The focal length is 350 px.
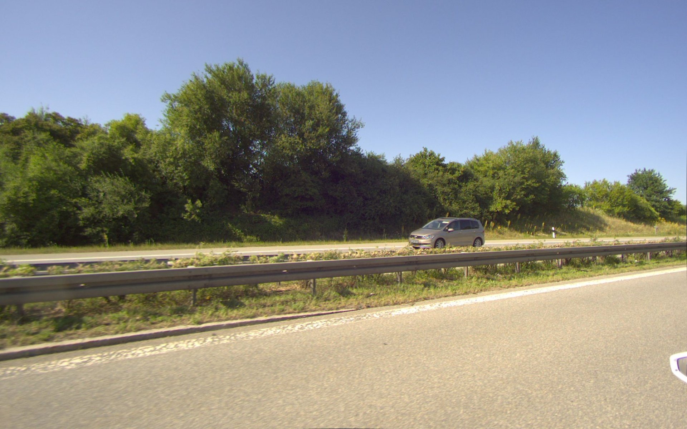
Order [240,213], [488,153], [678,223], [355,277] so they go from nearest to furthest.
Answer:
[355,277]
[240,213]
[488,153]
[678,223]

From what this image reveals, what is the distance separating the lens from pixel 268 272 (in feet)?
18.4

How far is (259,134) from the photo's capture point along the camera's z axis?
24417mm

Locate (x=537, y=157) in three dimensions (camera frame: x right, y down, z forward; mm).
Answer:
(23092, -6988, 42603)

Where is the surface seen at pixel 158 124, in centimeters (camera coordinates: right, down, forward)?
(-1225, -577, 2297)

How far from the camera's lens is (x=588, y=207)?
159ft

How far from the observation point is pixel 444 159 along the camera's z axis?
116ft

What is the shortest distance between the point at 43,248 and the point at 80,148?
642 centimetres

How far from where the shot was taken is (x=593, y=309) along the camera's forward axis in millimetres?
5649

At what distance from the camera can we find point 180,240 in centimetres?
1691

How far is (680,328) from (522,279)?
3.29m

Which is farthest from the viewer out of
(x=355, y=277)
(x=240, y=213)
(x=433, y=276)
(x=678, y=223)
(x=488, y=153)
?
(x=678, y=223)

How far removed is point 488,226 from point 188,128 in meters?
17.7

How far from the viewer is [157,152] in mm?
19869

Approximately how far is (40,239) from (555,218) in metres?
46.7

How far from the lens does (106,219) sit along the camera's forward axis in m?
17.0

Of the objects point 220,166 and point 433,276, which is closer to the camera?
point 433,276

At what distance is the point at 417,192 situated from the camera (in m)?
30.8

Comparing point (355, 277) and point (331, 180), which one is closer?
point (355, 277)

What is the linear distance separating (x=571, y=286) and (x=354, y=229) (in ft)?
61.6

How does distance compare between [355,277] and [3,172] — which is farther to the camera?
[3,172]

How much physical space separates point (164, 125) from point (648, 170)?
244 feet

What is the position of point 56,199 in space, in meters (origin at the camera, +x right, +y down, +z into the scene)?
(-13.30, -0.78, 16.16)
